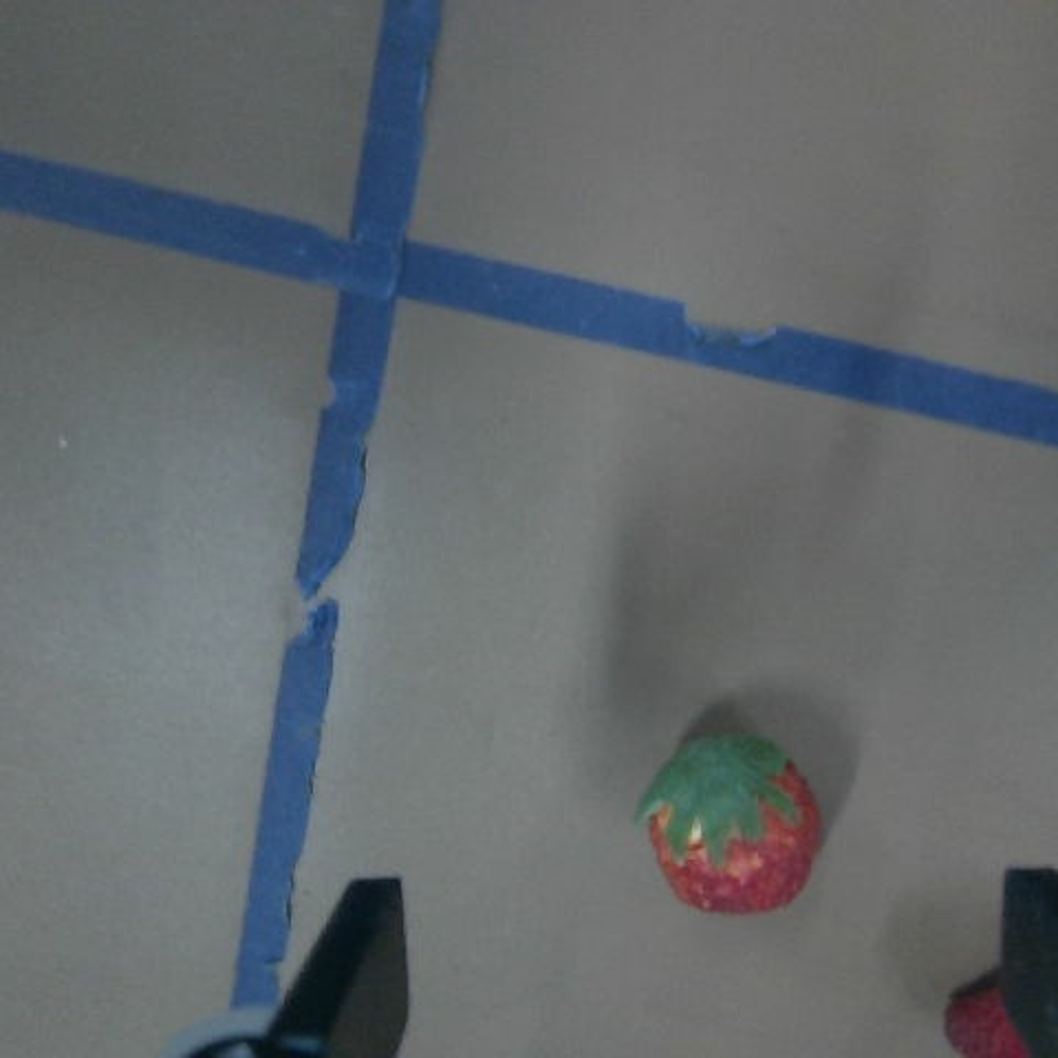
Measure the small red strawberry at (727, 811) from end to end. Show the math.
Physical size ≈ 3.2 cm
Opposite edges: (693, 739), (772, 906)
Size in the image = sqrt((772 - 693)^2 + (906 - 739)^2) = 185 px
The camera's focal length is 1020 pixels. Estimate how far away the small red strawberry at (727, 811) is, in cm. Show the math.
Distance = focal length * physical size / size in the image = 1020 * 3.2 / 185 = 17.6 cm
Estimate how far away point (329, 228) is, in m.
0.175
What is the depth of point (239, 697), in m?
0.200
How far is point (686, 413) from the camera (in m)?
0.183
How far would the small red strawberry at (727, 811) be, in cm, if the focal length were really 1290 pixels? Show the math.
Distance = focal length * physical size / size in the image = 1290 * 3.2 / 185 = 22.3 cm
